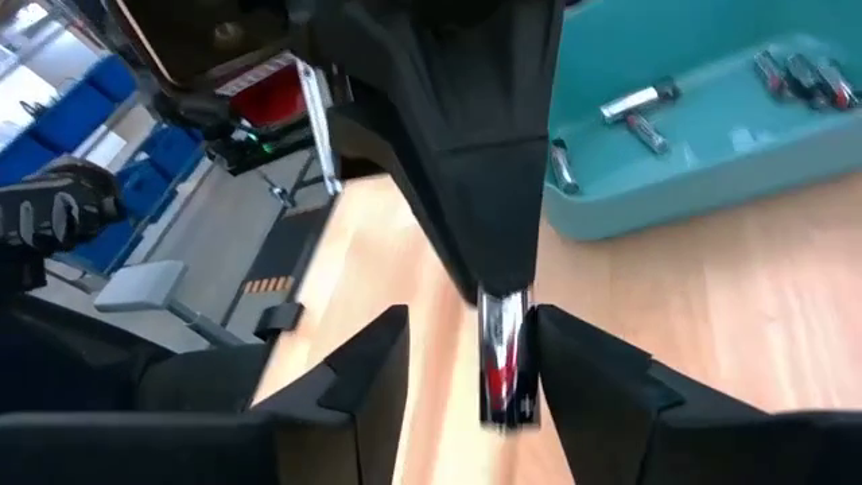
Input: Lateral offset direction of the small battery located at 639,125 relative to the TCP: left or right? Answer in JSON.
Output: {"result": "right"}
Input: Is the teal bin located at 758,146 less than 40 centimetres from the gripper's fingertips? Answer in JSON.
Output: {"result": true}
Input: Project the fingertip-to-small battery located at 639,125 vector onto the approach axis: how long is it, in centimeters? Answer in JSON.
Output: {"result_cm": 21.4}
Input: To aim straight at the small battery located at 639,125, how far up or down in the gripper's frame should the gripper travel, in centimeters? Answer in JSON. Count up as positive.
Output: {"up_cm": 2.8}
